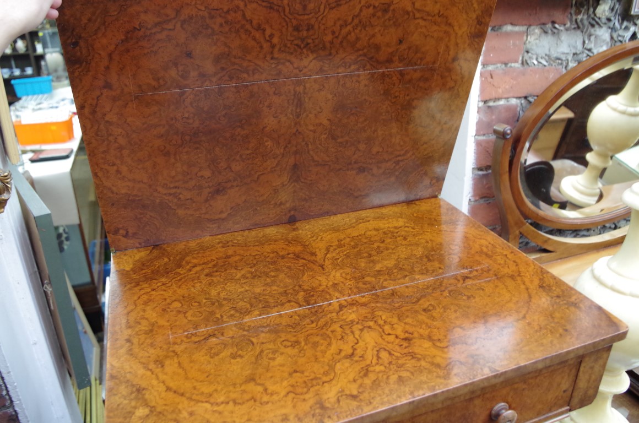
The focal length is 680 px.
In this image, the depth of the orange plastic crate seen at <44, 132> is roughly 3.9 m.
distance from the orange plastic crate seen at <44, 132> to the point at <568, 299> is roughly 3.0 m
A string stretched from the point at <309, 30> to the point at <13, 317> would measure 1.4 m.
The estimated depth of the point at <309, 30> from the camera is 2.2 m.
